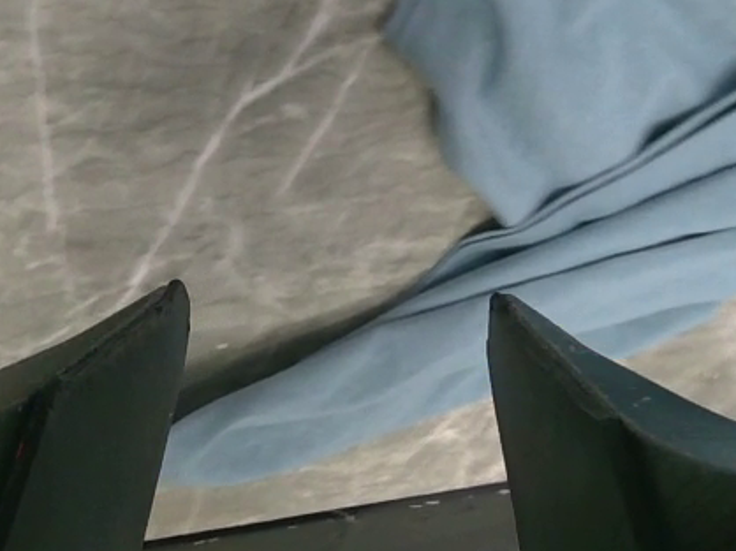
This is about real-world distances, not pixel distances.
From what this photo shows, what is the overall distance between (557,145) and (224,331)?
13.9 cm

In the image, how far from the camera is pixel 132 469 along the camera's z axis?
11.8 centimetres

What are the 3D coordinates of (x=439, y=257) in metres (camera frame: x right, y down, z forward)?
(0.029, -0.008, 0.282)

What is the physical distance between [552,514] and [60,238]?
0.17 meters

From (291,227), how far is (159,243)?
1.79 inches

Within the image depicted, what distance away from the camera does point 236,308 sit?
0.844 feet

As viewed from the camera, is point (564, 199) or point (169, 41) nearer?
point (169, 41)

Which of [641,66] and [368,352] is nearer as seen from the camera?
[641,66]

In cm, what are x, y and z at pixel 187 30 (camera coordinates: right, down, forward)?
(-5.1, -6.9, 18.7)

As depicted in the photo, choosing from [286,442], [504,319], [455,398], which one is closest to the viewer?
[504,319]

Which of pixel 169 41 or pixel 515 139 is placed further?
pixel 515 139

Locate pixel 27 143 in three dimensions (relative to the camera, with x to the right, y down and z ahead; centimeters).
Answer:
(-9.6, -3.7, 19.0)

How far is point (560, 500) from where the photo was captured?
0.10 m

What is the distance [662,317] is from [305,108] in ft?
0.65

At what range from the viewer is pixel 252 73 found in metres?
0.20

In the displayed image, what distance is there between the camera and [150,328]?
12.5cm

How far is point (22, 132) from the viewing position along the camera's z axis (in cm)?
18.8

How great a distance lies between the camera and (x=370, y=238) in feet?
0.86

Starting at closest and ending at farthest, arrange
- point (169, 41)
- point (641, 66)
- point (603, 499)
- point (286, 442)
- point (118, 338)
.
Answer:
point (603, 499) < point (118, 338) < point (169, 41) < point (641, 66) < point (286, 442)

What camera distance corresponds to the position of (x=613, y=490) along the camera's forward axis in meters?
0.08

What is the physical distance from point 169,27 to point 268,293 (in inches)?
4.18

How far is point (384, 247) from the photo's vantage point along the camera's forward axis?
0.27 m

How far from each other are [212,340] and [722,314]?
0.976 feet
